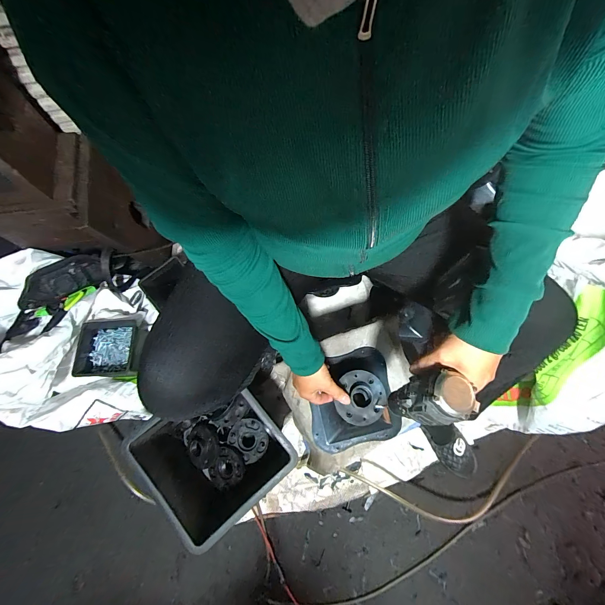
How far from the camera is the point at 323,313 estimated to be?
0.891 meters

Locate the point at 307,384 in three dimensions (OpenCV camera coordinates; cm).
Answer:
(0.9, 13.7, 48.8)

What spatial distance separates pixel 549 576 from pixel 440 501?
0.310 m

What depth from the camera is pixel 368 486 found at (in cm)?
77.9

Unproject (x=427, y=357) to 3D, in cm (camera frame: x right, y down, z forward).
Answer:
(15.8, 7.0, 37.2)

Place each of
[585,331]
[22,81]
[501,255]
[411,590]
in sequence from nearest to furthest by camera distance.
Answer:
[501,255] < [585,331] < [22,81] < [411,590]

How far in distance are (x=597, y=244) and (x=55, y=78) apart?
0.621 meters

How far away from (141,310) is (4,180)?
0.361 m

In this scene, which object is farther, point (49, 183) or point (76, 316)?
point (76, 316)

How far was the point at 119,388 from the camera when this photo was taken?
29.00 inches

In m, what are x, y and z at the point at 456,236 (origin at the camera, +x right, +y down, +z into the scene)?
(0.248, -0.106, 0.474)

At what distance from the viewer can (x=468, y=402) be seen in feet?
1.073

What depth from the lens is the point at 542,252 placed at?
0.308 meters

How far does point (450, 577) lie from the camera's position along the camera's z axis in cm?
74.4

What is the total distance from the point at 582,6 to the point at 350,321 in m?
0.771

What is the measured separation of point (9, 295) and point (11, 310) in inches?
1.69

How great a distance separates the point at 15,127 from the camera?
1.774 feet

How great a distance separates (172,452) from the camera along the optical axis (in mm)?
684

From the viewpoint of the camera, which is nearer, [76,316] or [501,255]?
[501,255]

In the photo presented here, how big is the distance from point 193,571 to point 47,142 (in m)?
1.077

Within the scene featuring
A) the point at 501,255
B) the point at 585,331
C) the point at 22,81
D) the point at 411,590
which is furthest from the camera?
the point at 411,590

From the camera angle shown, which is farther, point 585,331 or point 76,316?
point 76,316

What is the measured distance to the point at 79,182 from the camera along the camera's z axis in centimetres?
62.7
